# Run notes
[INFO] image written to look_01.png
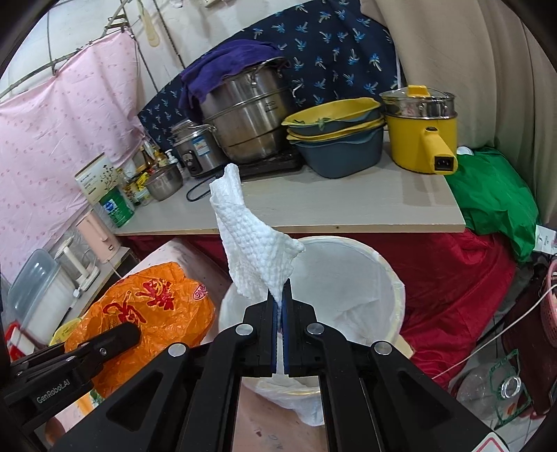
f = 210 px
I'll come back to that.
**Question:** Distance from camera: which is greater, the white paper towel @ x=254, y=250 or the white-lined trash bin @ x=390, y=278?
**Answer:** The white-lined trash bin is the farther one.

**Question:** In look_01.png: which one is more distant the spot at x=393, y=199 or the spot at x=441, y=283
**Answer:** It would be the spot at x=441, y=283.

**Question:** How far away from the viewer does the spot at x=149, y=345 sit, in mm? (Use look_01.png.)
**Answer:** 120 mm.

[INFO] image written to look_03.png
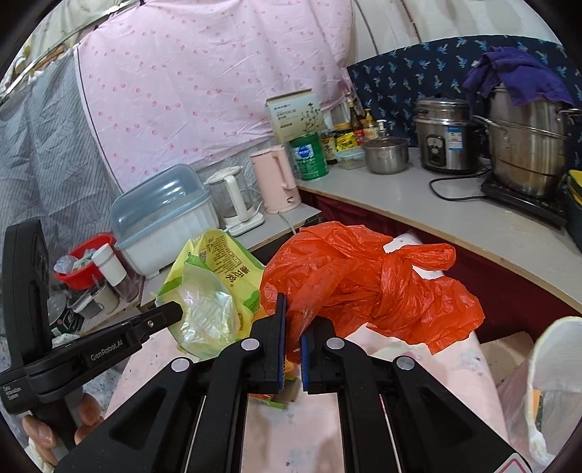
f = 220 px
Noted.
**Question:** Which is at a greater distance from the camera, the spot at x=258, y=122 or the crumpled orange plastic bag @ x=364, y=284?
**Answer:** The farther one is the spot at x=258, y=122.

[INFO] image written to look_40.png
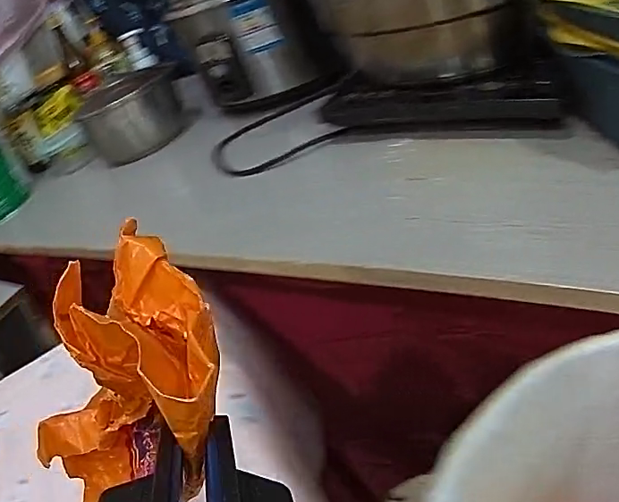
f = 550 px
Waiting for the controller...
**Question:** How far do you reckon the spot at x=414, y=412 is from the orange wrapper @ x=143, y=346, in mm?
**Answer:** The distance is about 642 mm.

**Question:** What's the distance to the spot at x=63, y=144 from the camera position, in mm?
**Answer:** Roughly 933 mm.

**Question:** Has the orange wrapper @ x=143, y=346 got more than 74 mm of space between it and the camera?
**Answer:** yes

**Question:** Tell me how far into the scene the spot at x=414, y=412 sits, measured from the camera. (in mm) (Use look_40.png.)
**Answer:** 704 mm, roughly.

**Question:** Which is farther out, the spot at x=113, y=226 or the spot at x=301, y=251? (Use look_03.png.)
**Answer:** The spot at x=113, y=226.

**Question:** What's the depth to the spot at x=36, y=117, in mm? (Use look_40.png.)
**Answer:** About 1052 mm from the camera.

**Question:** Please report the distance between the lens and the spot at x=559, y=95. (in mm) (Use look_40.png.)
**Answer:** Roughly 465 mm from the viewpoint.

